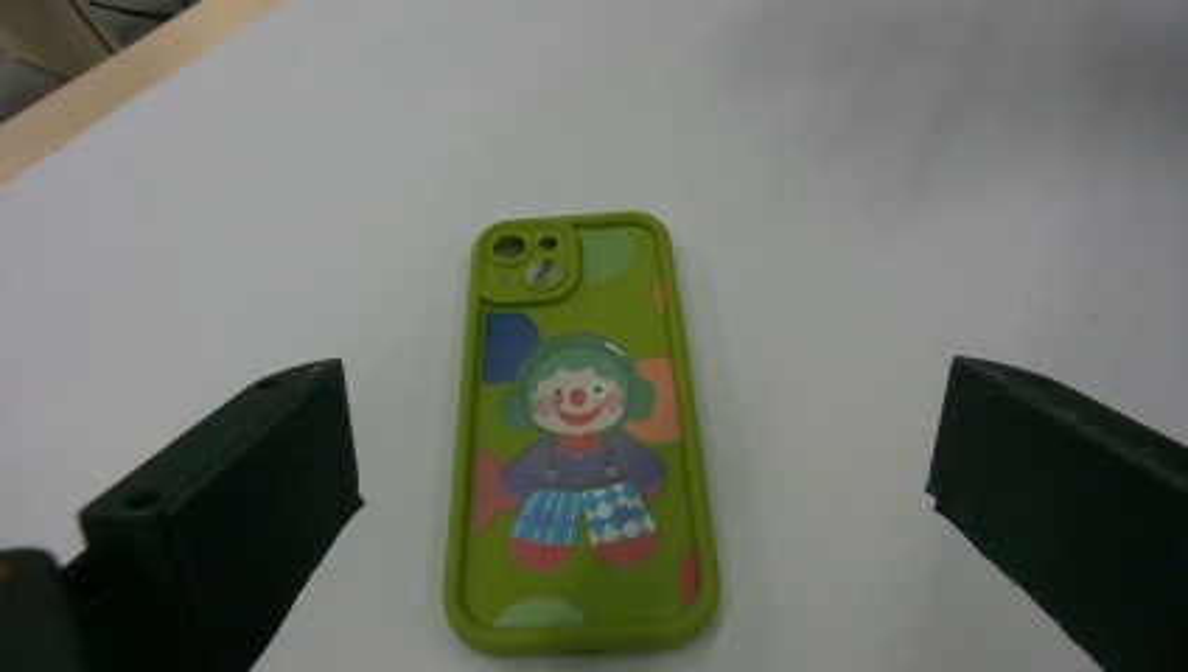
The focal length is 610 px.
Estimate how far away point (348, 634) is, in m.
0.170
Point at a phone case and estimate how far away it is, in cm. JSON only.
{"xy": [578, 558], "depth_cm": 16.8}
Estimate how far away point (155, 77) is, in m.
0.375
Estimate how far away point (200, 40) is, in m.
0.395
